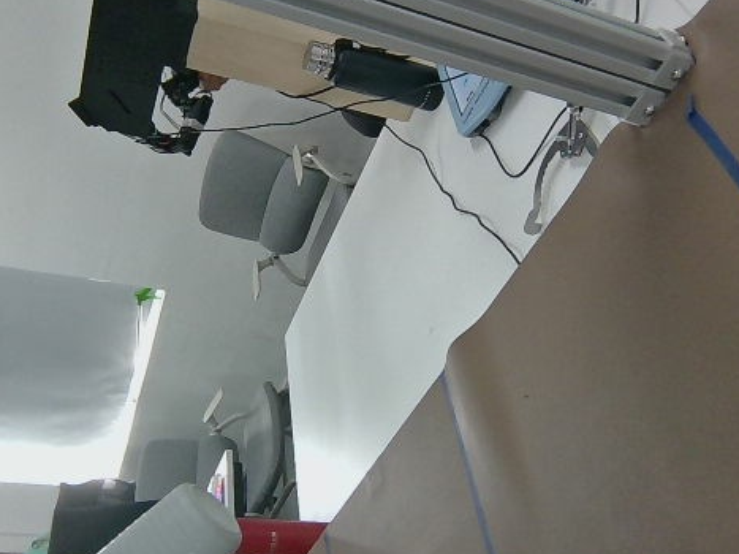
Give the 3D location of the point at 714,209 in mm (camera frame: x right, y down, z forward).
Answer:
(235, -46, 504)

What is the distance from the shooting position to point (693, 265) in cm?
51.3

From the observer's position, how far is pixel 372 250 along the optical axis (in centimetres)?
136.3

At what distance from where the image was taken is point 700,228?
51.3 centimetres

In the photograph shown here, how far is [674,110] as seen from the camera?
0.549 metres

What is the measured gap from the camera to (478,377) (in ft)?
2.456

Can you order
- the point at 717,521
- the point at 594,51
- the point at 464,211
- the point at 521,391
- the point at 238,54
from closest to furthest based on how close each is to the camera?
the point at 717,521
the point at 594,51
the point at 521,391
the point at 464,211
the point at 238,54

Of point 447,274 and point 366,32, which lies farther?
point 447,274

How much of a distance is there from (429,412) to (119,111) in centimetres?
74.2

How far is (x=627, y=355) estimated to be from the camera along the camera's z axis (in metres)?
0.562

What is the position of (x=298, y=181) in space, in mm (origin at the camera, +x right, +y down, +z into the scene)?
(-256, -344, 2613)

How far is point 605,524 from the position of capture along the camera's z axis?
0.556 metres

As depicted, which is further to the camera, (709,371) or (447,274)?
(447,274)

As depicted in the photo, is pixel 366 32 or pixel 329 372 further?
pixel 329 372

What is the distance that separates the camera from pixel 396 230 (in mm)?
1275

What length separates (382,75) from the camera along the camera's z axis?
3.761ft

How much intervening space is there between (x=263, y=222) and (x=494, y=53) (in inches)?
92.36

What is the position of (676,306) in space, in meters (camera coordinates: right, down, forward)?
(0.217, 0.021, 0.523)

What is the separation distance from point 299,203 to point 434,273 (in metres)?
1.636

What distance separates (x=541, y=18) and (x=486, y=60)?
45 mm

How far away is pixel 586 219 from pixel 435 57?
0.215 metres

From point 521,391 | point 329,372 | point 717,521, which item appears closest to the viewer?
point 717,521

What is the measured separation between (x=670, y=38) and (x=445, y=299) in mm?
587
